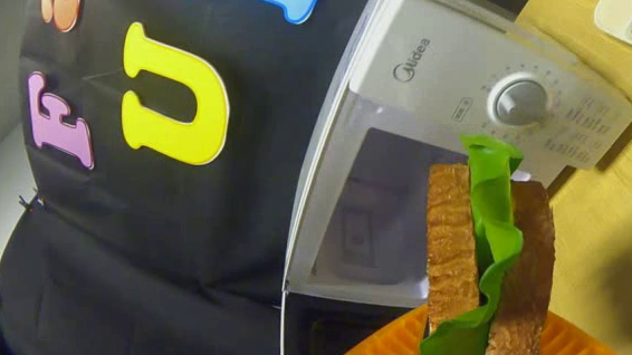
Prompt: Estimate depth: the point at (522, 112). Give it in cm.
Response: 20.8 cm

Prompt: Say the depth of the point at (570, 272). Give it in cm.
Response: 26.3 cm

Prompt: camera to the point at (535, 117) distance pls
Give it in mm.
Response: 209 mm

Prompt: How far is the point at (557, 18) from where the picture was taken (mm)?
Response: 347 mm

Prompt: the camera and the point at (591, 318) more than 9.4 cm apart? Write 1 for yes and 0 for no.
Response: 1

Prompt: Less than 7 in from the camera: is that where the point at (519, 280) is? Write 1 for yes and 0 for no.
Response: 1

